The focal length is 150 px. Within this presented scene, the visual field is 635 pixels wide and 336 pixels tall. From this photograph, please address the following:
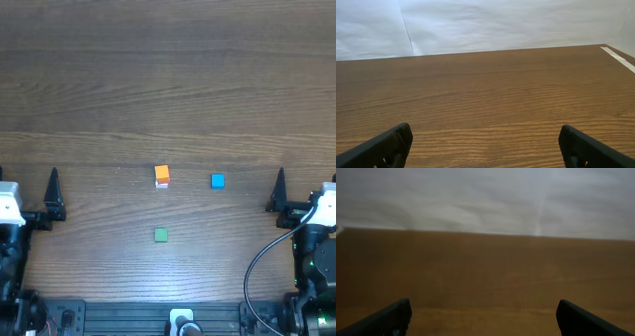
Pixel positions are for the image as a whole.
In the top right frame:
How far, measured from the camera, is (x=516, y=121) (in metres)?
0.32

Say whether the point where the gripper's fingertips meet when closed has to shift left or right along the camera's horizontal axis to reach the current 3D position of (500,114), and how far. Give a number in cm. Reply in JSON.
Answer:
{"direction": "right", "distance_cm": 3.3}

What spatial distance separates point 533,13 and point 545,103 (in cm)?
36.6

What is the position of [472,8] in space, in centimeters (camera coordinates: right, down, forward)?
(-4.2, -26.8, 53.0)

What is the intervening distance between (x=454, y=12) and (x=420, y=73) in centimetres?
24.5

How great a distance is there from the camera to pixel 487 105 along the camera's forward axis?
358 mm

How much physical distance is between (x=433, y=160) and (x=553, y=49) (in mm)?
585

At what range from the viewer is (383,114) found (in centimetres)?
34.7

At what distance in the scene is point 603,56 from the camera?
0.55 meters

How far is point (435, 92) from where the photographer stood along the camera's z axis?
0.41m

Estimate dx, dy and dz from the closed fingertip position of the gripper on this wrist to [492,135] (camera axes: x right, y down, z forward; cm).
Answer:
(1.4, 6.4, 19.0)

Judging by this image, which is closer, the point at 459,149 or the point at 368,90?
the point at 459,149

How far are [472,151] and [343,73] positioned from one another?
1.772ft

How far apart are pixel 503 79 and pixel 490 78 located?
3.9 cm

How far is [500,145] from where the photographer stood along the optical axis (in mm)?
271

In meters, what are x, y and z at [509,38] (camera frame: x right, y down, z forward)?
(0.100, -0.187, 0.603)

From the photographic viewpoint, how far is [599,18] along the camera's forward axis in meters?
0.58

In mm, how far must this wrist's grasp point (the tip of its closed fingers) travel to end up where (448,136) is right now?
215

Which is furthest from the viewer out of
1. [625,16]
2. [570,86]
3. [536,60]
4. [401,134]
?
[625,16]

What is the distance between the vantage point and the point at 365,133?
30.5 cm

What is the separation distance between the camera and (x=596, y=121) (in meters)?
0.31

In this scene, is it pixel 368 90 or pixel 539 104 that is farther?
pixel 368 90

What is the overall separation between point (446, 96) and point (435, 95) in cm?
2.9

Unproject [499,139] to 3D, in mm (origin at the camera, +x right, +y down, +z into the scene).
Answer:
(27, 100, 281)

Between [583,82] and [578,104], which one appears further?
[583,82]

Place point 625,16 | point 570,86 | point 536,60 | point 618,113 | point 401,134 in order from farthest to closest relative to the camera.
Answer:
point 625,16
point 536,60
point 570,86
point 618,113
point 401,134

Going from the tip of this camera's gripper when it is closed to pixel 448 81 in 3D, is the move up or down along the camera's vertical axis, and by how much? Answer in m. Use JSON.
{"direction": "up", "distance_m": 0.045}
